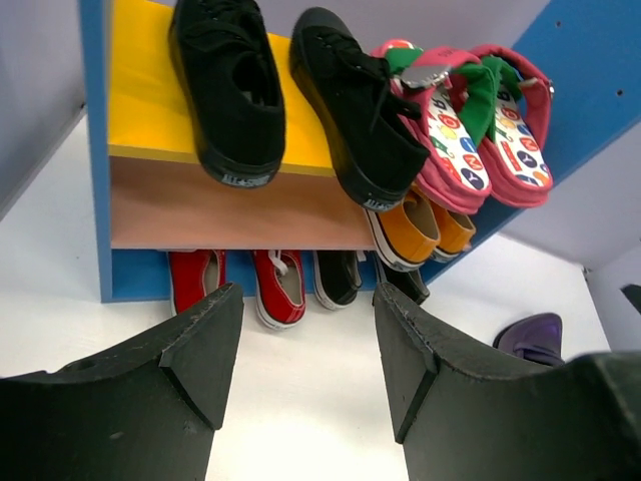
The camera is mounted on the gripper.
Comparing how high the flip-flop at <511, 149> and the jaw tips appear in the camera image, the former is higher.
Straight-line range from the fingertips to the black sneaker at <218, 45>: 212 mm.
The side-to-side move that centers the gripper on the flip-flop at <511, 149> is 216 mm right.
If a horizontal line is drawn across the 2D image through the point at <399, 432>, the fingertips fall above it.
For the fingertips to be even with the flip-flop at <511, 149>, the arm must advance 274 mm.
